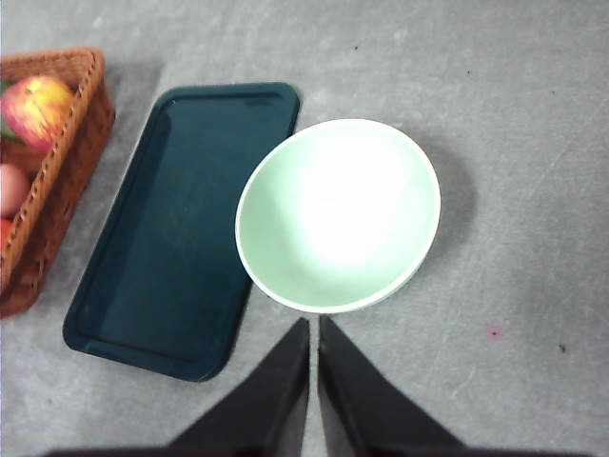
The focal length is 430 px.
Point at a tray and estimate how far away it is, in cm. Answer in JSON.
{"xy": [182, 224], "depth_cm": 37.9}
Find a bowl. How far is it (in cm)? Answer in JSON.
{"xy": [338, 214], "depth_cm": 34.1}
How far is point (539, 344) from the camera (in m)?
0.258
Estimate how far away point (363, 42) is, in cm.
39.9
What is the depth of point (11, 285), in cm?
36.9
